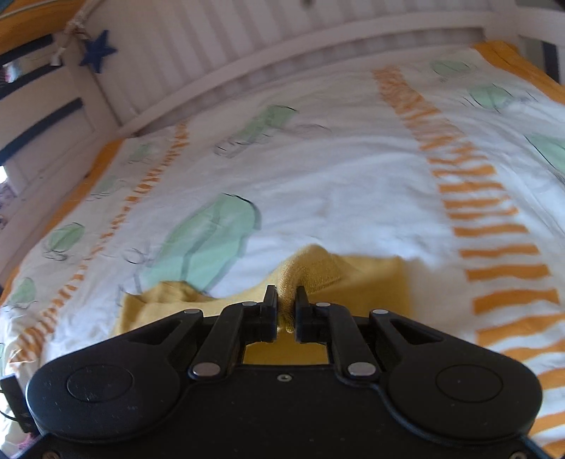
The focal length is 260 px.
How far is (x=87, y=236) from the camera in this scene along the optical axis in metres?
0.68

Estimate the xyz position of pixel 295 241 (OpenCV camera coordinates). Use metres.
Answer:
(0.011, 0.012, 0.330)

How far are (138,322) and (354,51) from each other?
1.05 m

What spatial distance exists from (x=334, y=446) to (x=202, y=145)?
0.97 m

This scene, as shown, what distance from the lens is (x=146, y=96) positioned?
1051 millimetres

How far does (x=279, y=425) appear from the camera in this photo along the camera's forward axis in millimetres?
41

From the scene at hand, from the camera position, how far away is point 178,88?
101.1 centimetres

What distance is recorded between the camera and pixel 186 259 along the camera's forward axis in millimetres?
402

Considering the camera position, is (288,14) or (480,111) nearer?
(480,111)

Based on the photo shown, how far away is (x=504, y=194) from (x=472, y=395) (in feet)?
1.05

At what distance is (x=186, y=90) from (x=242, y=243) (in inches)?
38.02

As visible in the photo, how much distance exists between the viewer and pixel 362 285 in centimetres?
23.6

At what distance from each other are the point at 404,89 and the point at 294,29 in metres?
0.51

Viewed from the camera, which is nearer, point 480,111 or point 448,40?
point 480,111

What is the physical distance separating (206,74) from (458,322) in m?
1.16

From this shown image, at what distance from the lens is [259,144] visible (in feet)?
2.15

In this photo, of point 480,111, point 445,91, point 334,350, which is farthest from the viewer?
point 445,91

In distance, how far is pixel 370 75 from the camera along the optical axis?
74.1 cm

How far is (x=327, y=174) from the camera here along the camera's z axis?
1.373ft

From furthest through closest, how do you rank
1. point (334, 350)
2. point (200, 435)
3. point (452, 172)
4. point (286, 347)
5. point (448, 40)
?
point (448, 40) → point (452, 172) → point (286, 347) → point (334, 350) → point (200, 435)

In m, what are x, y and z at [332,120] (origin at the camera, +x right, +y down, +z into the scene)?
(0.110, -0.266, 0.589)

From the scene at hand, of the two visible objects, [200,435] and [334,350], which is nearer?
[200,435]

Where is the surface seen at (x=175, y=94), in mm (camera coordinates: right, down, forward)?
(-501, -621, 1001)
